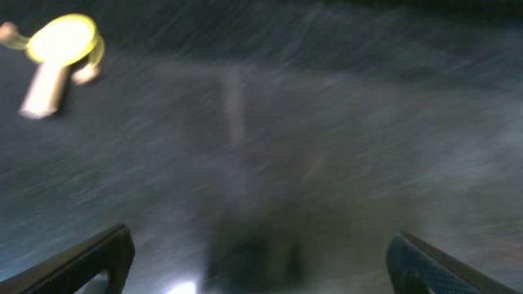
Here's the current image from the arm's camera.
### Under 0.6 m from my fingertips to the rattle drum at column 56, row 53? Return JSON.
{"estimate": true}

